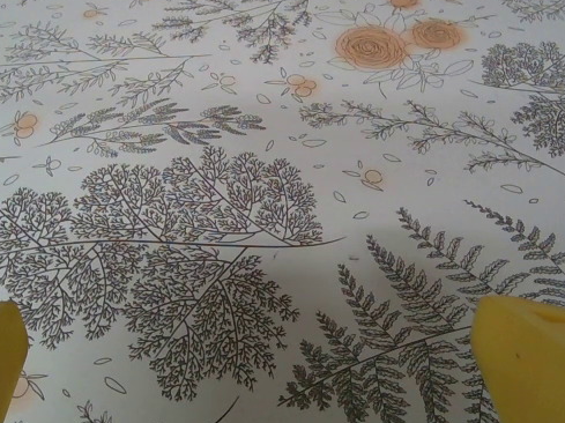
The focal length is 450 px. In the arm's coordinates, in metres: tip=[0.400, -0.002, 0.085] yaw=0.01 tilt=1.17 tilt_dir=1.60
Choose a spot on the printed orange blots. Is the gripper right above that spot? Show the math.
Printed orange blots: pixel (373, 46)
Spot straight below the gripper: (258, 404)
Offset right in the picture ≈ 0.073 m
Offset up in the picture ≈ 0.182 m
Picture right, in the arm's axes = (cos(yaw), sin(yaw)) = (cos(0.01), sin(0.01)) = (1.000, 0.010)
Picture up, in the arm's axes = (-sin(yaw), cos(yaw)) = (-0.010, 1.000)
Move = offset right × picture right + offset up × picture up = 0.073 × (1.000, 0.010) + 0.182 × (-0.010, 1.000) = (0.071, 0.183) m
Goal = tip + move = (0.400, -0.002) + (0.071, 0.183) = (0.471, 0.181) m
Length of the move = √(0.071² + 0.183²) = 0.196 m
Lined up (within 0.02 m)? 0.196 ≥ 0.02, so no
